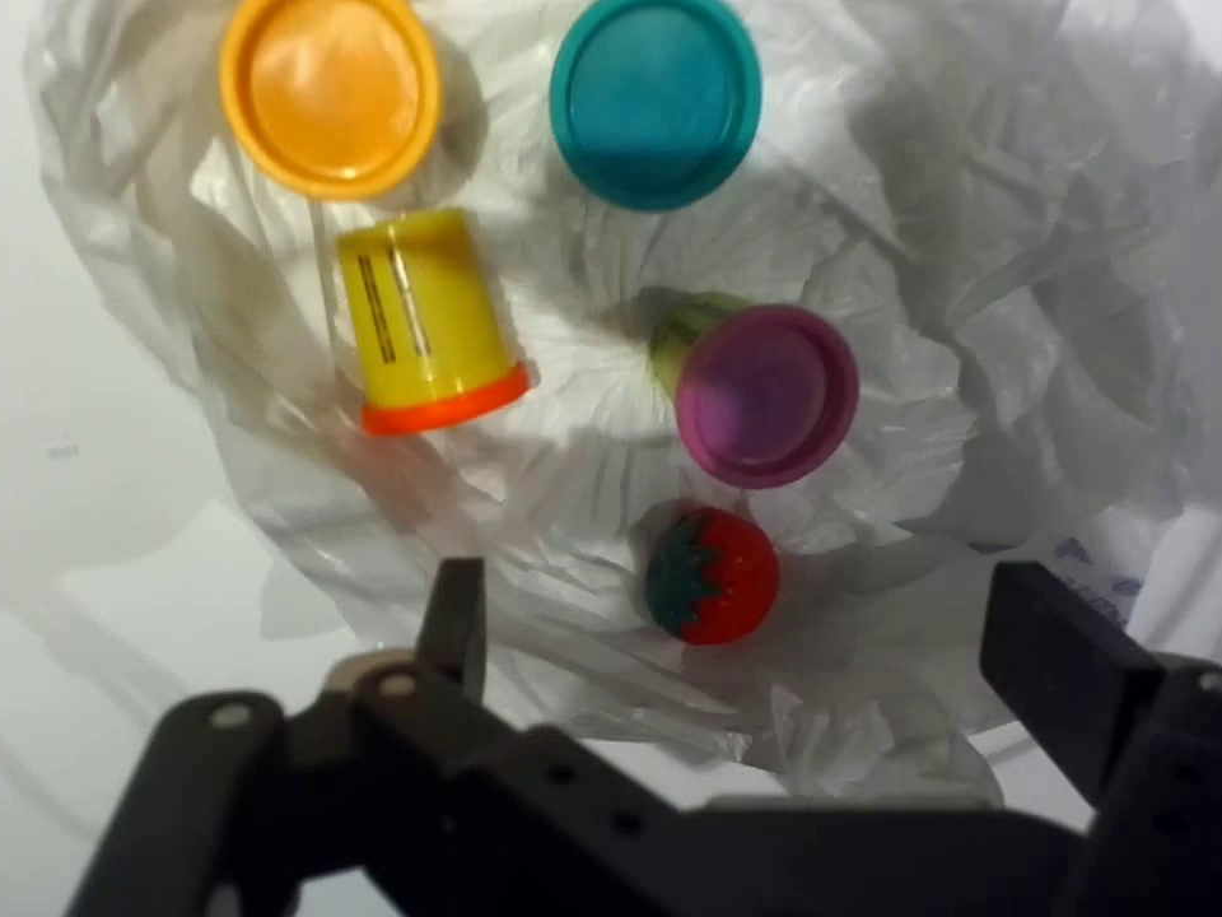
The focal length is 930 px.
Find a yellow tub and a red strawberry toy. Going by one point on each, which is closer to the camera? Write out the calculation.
Yellow tub: at (430, 313), depth ≈ 25.2 cm
Red strawberry toy: at (717, 576), depth ≈ 29.5 cm
Comparison: 25.2 < 29.5
Closer: yellow tub
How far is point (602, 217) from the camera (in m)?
0.279
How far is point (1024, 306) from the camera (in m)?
0.285
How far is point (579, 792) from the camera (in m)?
0.089
